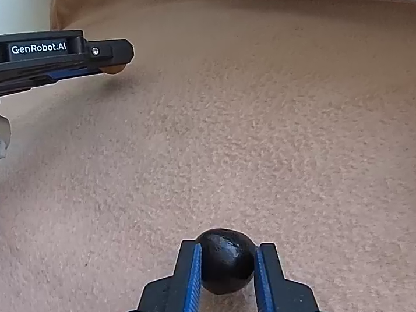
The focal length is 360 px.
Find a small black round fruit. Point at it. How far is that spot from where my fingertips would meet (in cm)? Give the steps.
Where the fingertips would meet: at (226, 261), depth: about 12.9 cm
Small black round fruit: at (226, 259), depth: about 11.9 cm
Forward = object depth - fingertip depth = 11.9 - 12.9 = -1.0 cm
Right of the fingertips: about 0.0 cm
Down from the fingertips: about -0.4 cm
Distance = sqrt(forward^2 + right^2 + down^2) = sqrt((-1.0)^2 + 0.0^2 + (-0.4)^2) = 1.1 cm
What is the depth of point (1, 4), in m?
0.327
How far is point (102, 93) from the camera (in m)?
0.266
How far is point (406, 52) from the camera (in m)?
0.206
